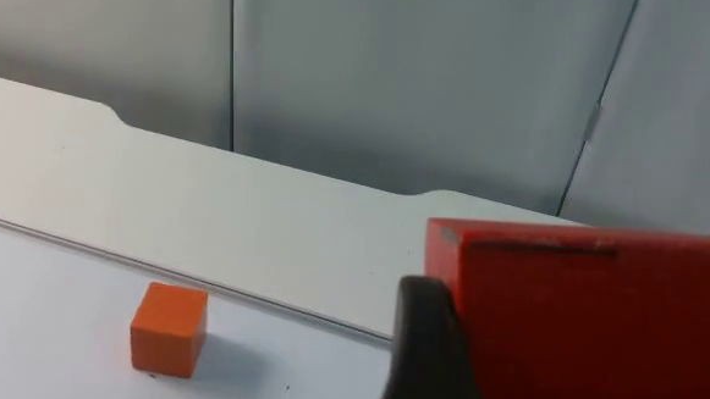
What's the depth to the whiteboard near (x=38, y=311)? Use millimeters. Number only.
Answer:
642
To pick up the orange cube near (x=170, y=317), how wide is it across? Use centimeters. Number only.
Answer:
6.1
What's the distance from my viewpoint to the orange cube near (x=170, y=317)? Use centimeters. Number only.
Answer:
58.0
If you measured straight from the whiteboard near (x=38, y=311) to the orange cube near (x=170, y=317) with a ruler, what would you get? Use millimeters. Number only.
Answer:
140
